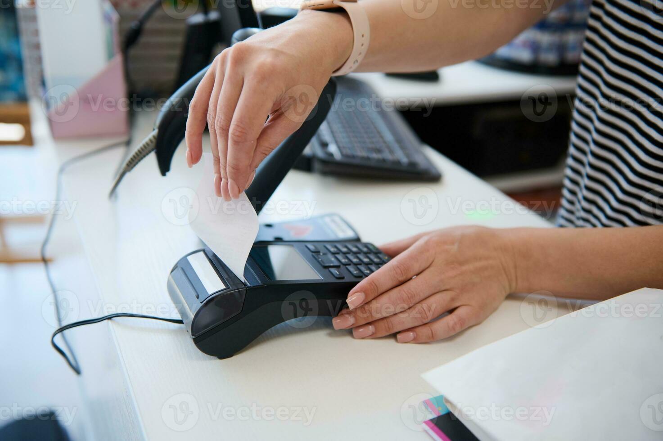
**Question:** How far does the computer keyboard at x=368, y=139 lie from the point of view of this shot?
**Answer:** Approx. 901 millimeters

